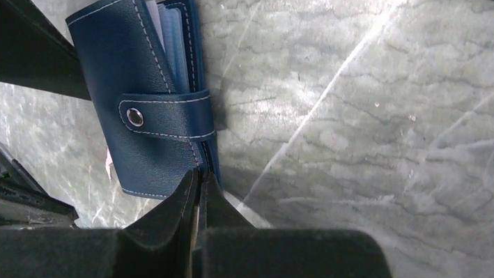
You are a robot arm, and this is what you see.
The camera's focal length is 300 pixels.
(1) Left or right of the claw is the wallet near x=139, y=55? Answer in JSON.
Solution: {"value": "left"}
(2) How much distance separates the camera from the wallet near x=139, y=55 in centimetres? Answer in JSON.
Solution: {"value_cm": 13}
